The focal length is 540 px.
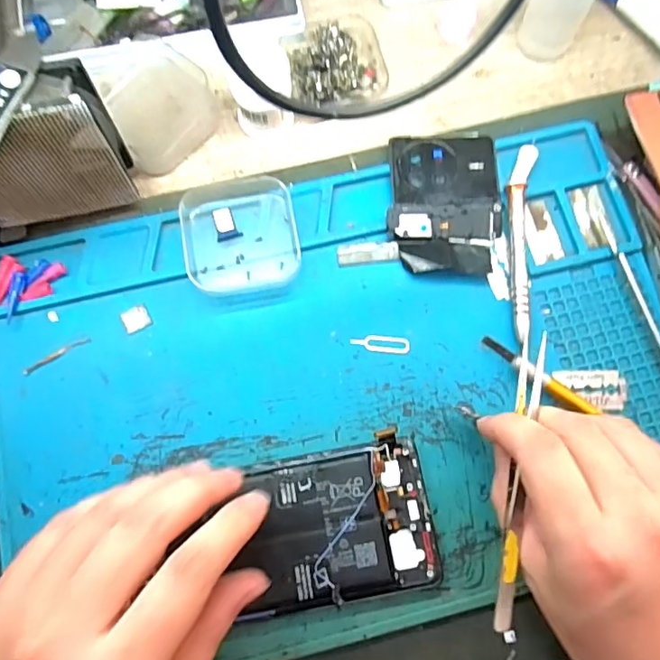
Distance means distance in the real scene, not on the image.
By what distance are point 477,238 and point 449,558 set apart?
0.18m

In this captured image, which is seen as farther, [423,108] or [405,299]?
[423,108]

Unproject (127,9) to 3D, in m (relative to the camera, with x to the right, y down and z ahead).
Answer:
(-0.132, -0.210, 0.367)

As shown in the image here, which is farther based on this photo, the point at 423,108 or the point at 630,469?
the point at 423,108

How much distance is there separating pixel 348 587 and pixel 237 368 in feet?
0.41

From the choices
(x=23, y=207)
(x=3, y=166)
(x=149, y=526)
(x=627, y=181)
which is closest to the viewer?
(x=149, y=526)

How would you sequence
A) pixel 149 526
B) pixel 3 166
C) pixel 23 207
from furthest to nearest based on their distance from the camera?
pixel 23 207 > pixel 3 166 > pixel 149 526

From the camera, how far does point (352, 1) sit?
373 millimetres

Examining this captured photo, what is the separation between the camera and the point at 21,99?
0.790 ft

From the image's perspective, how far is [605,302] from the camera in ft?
1.02

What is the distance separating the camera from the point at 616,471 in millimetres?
213

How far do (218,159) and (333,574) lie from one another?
249 millimetres

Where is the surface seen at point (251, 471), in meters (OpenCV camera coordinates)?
(-0.040, 0.074, 0.277)

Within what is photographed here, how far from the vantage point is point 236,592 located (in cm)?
21.2

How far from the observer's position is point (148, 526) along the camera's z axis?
197 mm

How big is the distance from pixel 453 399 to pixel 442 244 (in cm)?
9.0

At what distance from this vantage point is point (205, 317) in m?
0.31

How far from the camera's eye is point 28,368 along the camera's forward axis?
295 millimetres

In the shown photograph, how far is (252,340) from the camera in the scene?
30.3 cm

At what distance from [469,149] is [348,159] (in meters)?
0.07

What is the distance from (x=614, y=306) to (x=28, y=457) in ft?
1.09

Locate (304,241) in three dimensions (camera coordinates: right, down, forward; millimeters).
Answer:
(-14, -50, 314)
